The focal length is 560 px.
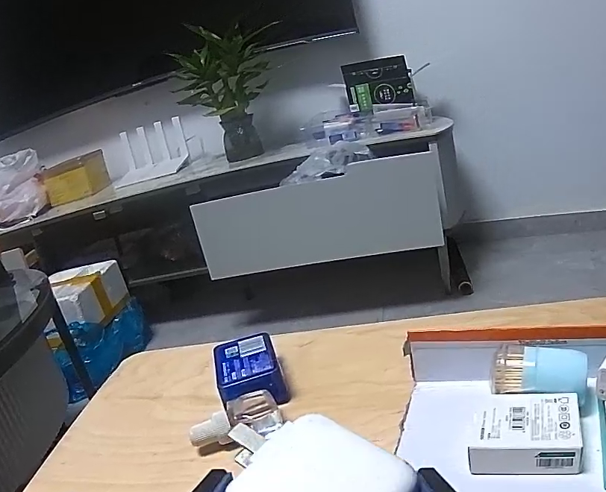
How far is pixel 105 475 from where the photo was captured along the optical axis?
0.42m

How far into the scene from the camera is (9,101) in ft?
5.68

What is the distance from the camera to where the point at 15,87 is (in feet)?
5.61

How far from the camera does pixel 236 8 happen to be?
1.54 meters

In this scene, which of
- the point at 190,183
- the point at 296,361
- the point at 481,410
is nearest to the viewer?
the point at 481,410

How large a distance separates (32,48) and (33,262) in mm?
736

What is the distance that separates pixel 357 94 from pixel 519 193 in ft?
1.93

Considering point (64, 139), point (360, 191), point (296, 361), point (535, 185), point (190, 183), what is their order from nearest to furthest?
point (296, 361), point (360, 191), point (190, 183), point (535, 185), point (64, 139)

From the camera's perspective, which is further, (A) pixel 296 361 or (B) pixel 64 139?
(B) pixel 64 139

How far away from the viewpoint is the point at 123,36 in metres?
1.61

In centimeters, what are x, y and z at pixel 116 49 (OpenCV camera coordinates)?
(-58.0, -63.9, 162.2)

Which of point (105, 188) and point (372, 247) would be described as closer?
point (372, 247)

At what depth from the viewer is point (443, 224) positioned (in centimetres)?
128.1

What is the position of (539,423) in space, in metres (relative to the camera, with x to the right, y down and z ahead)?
(0.154, 0.111, 0.325)

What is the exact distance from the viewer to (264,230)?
134.6 centimetres

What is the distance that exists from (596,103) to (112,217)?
1462 millimetres

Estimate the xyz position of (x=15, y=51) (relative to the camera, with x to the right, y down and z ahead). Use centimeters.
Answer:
(-97.5, -71.1, 166.4)

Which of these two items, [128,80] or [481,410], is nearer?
[481,410]

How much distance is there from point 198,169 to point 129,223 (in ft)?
0.80

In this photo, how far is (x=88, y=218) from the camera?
151.6 cm

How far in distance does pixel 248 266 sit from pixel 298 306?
25.3 centimetres

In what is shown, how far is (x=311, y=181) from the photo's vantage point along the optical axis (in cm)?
128.8

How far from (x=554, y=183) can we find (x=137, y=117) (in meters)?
1.33
